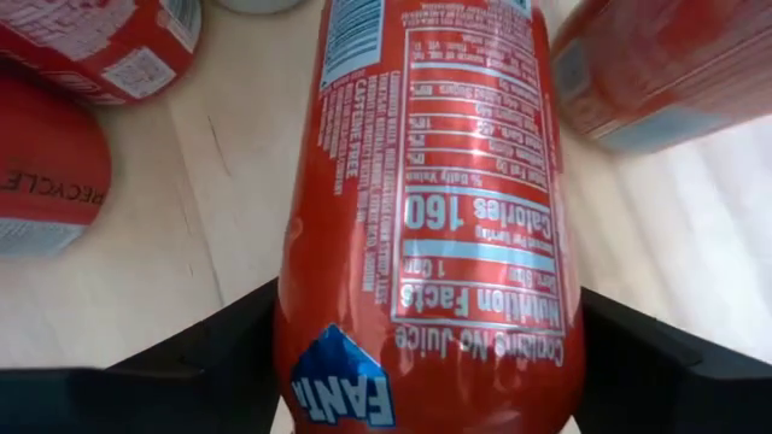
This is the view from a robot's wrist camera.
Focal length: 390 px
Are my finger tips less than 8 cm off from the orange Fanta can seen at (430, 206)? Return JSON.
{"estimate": true}

